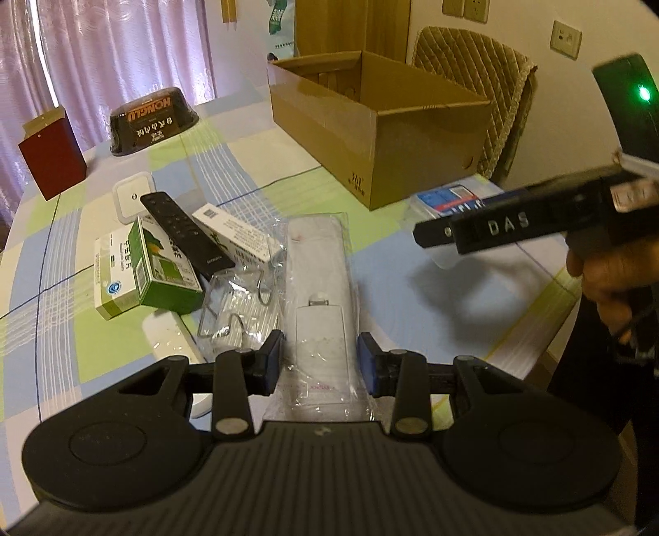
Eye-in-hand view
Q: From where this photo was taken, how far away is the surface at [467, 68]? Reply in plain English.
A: The z-distance from the camera to the surface at [467, 68] is 693mm.
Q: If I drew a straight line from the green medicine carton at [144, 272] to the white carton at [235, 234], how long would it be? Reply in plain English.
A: The segment joining the green medicine carton at [144, 272] and the white carton at [235, 234] has a length of 98mm.
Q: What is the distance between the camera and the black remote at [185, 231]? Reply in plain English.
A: By my estimate, the black remote at [185, 231] is 311mm from the camera.
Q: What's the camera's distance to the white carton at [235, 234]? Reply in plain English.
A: By my estimate, the white carton at [235, 234] is 297mm from the camera.
